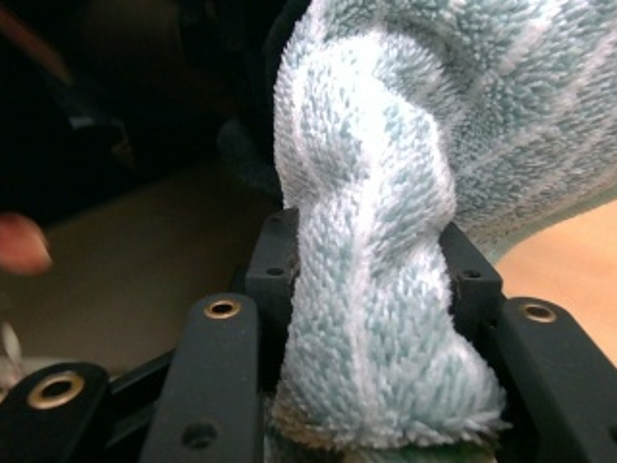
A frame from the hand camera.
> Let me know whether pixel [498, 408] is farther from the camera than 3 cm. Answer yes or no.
yes
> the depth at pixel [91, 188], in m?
0.259
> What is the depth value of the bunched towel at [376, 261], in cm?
7.0
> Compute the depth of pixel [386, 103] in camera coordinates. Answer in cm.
7.4
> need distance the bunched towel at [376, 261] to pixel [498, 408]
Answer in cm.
3.0
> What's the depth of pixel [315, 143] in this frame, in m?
0.076
